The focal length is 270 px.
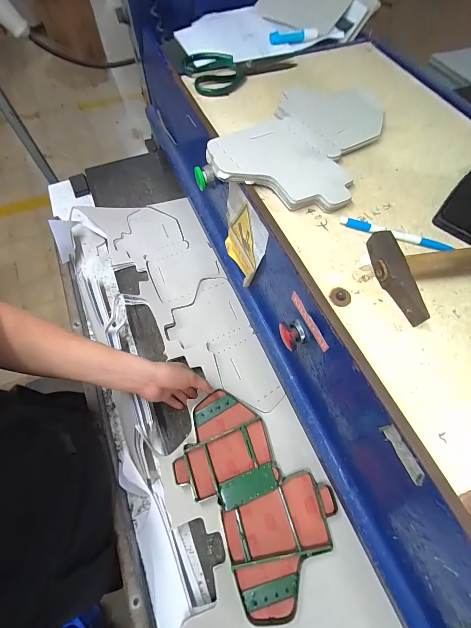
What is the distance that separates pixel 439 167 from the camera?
410 mm

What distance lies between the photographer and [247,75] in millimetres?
512

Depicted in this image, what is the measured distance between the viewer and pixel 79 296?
2.166 ft

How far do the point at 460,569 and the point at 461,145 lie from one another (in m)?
0.543

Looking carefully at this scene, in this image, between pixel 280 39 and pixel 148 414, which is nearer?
pixel 148 414

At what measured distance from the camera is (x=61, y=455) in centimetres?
35.4

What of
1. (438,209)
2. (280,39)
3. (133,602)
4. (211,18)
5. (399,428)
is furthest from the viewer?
(211,18)

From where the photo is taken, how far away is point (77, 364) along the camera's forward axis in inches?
15.10

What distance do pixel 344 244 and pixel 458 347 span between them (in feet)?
0.547

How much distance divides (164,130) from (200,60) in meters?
0.180

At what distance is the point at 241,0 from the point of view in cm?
65.2

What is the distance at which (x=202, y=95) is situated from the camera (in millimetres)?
463

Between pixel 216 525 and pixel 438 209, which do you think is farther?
pixel 216 525

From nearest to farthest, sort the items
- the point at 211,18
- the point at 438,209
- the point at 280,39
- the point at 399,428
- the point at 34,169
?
the point at 399,428 → the point at 438,209 → the point at 280,39 → the point at 211,18 → the point at 34,169

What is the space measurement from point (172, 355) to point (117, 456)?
0.707 feet

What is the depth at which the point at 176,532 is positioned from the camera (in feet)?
1.512

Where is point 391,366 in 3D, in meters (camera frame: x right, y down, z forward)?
(0.158, 0.053, 0.275)

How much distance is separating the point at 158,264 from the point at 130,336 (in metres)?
0.188

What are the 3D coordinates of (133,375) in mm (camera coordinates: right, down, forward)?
(-153, 92, 406)

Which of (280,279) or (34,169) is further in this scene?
(34,169)

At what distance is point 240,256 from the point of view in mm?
502

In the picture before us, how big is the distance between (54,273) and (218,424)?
172.5 centimetres

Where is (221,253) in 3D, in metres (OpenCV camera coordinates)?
(-0.029, -0.127, 0.570)
